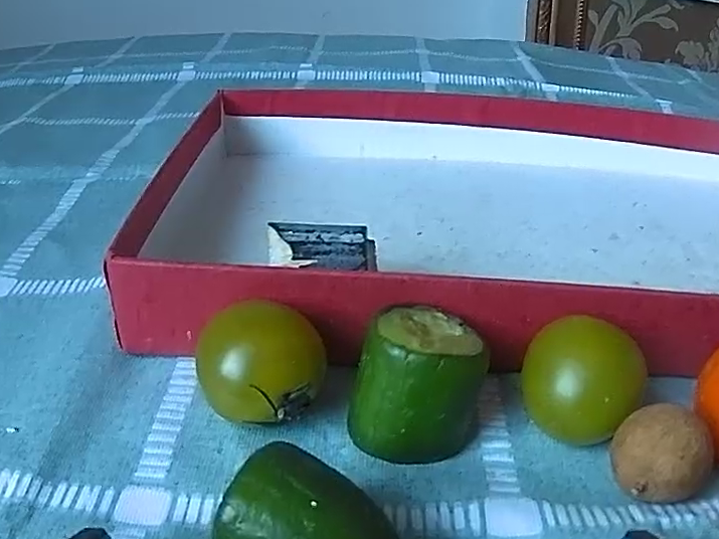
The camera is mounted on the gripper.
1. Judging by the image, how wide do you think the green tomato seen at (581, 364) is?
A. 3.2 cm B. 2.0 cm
A
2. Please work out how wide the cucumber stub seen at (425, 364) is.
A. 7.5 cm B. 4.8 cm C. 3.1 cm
C
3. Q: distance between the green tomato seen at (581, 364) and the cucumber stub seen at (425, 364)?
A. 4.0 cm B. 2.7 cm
A
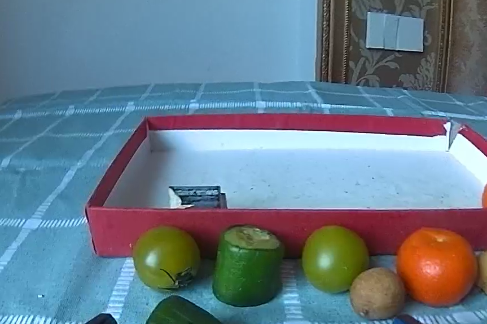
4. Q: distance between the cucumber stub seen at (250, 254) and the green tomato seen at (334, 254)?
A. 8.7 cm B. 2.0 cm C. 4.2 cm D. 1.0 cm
C
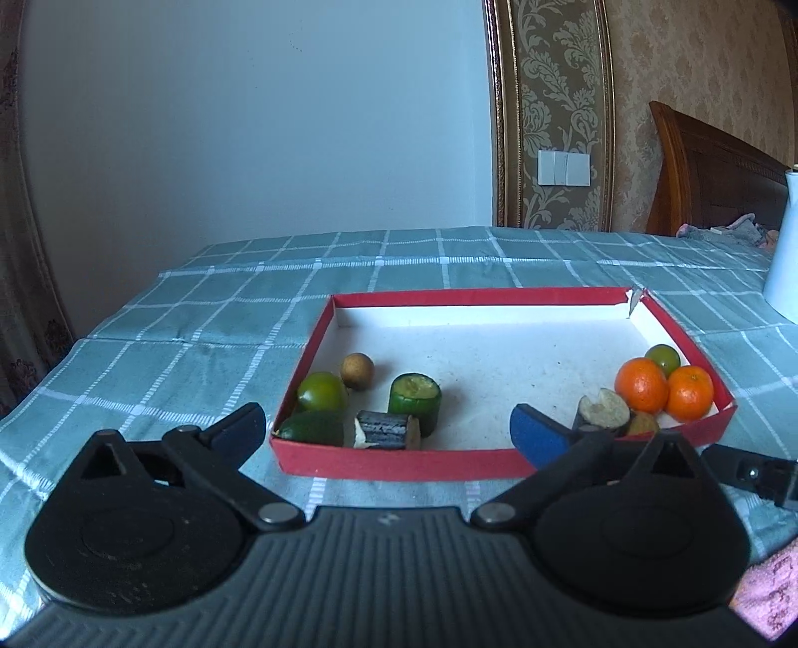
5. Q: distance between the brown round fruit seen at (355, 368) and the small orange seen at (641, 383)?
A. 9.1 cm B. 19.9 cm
B
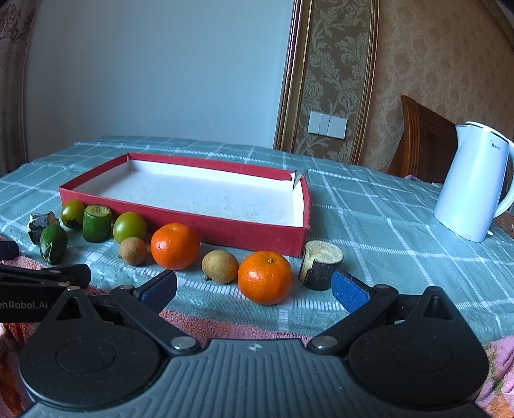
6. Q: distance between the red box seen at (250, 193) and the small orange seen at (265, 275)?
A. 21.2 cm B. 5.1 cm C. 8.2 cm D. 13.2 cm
A
